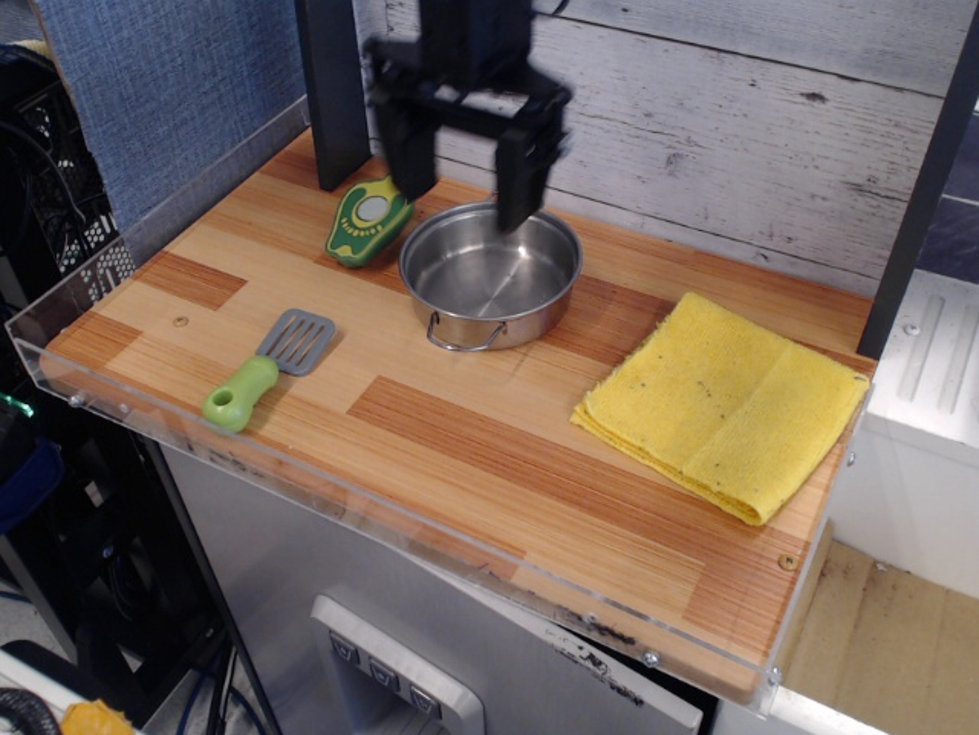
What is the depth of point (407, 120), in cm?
41.3
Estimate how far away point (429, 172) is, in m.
0.442
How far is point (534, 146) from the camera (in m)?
0.381
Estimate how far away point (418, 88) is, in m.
0.414
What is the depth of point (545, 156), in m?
0.383
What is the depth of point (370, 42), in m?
0.409
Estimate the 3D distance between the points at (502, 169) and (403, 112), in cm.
5.4
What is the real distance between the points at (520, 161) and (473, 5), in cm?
6.2
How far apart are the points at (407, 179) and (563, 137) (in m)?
0.085
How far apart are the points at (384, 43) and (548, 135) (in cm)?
8.9
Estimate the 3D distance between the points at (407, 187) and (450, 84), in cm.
6.5
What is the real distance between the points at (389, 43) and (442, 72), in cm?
4.2
